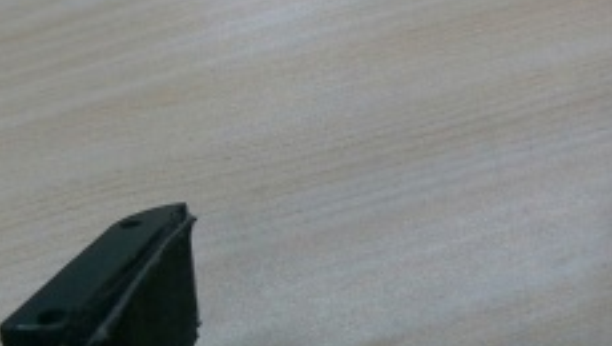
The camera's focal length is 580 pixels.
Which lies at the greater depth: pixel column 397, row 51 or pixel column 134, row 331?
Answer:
Pixel column 397, row 51 is farther.
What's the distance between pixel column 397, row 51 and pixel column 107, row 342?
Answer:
Around 11.2 cm.
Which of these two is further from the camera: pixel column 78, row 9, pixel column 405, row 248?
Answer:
My answer is pixel column 78, row 9.
